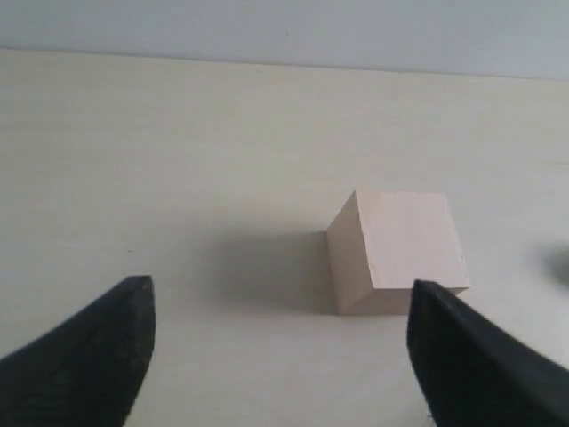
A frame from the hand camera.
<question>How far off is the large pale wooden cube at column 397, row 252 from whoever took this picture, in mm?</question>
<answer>roughly 323 millimetres</answer>
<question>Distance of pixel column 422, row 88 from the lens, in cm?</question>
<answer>roughly 54.0 centimetres</answer>
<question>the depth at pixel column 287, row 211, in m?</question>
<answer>roughly 0.410 metres</answer>
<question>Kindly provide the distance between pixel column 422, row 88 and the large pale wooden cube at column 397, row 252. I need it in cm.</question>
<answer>roughly 29.0 centimetres</answer>
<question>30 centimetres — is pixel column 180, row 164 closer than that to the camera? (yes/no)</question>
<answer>no</answer>
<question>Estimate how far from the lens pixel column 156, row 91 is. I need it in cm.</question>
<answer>roughly 44.8 centimetres</answer>
